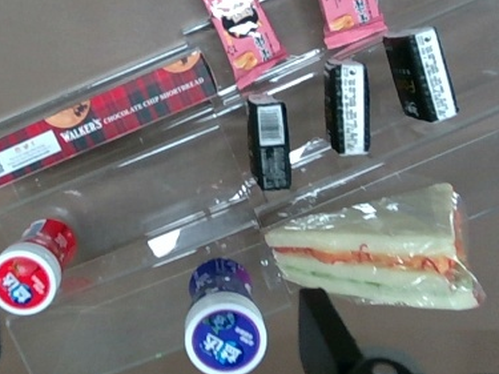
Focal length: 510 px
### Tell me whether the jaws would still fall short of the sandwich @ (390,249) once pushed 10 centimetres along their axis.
yes

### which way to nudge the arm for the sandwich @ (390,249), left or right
right

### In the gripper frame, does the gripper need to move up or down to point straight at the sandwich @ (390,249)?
down

